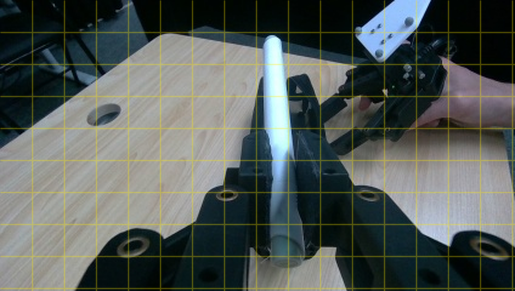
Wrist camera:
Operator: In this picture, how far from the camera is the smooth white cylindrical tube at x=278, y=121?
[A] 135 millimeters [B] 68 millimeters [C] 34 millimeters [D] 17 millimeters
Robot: A
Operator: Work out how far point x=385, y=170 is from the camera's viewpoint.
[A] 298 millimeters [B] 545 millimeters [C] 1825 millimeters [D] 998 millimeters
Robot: A
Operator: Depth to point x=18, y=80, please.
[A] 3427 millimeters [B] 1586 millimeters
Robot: B
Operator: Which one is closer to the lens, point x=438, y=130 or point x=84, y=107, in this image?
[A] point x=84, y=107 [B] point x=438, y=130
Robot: B
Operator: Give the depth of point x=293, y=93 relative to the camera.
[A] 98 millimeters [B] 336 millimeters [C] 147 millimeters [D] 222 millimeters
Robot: B
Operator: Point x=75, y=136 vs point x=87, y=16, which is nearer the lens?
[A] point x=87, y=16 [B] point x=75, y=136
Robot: B
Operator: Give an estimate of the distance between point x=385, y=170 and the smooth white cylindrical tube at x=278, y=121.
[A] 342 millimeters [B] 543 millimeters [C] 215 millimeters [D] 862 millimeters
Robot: C
